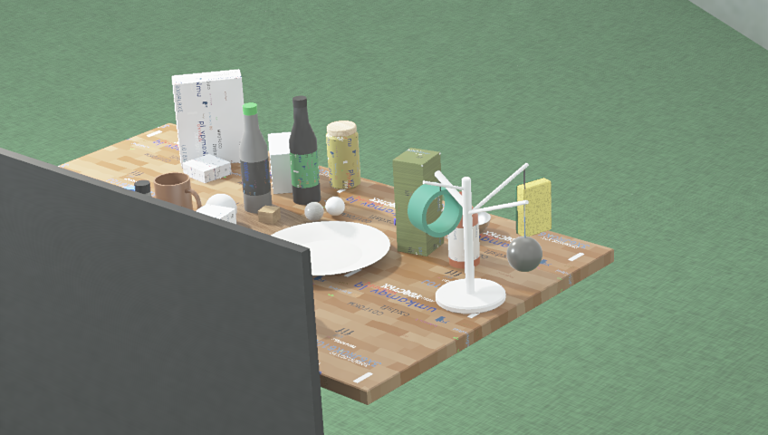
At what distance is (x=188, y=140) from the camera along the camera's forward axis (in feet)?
13.517

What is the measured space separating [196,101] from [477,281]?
0.937 meters

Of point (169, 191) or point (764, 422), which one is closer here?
point (169, 191)

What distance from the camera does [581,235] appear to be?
5.782 m

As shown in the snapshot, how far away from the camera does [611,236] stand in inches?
226.64

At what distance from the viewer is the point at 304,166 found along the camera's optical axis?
12.692ft

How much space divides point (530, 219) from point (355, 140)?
0.612m

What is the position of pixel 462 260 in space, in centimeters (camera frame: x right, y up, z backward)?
(15.2, -8.3, -355.6)

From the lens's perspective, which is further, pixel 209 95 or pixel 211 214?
pixel 209 95

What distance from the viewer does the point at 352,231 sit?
372.1 centimetres

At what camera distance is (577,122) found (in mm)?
6726

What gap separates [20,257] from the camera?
11.350 ft

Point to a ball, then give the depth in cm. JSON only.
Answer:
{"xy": [335, 206], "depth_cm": 381.6}

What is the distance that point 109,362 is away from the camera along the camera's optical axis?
3372 millimetres

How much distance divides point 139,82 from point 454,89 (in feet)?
4.258

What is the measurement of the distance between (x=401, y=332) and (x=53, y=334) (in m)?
0.673

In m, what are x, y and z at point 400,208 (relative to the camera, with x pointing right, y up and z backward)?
(0.033, 0.017, -3.612)
